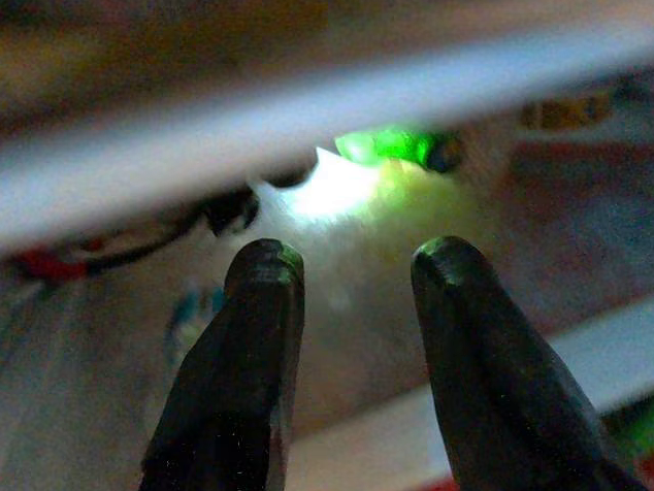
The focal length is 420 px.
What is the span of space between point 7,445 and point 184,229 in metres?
0.174

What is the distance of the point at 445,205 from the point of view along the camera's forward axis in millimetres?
330

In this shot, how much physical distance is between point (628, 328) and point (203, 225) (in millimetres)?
294

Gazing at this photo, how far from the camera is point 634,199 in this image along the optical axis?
288 millimetres

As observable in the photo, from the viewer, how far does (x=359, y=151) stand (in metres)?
0.403

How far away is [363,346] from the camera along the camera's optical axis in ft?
0.742

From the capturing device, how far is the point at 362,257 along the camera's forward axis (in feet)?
0.985

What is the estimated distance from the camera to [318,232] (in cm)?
33.9

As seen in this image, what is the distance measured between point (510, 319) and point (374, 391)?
15.0cm

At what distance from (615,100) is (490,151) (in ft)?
0.506

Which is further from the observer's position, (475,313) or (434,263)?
(434,263)

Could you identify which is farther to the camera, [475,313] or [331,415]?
[331,415]

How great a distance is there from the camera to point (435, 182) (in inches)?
14.10

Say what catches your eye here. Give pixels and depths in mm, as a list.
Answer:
- pale bag (349, 205): 364 mm

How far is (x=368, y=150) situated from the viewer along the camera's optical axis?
396 millimetres

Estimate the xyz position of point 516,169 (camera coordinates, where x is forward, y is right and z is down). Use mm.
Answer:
(348, 160, -64)

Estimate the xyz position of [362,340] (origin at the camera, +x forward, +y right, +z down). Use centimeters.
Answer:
(23.0, 2.0, 5.3)

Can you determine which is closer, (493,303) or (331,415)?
(493,303)
